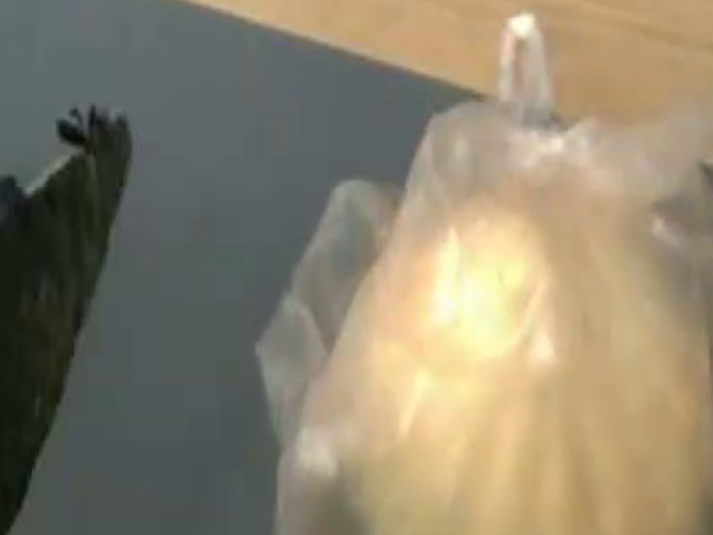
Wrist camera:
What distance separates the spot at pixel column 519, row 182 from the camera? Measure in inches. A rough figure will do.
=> 6
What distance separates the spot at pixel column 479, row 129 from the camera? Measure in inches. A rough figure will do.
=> 7
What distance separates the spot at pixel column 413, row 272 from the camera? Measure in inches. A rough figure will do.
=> 6
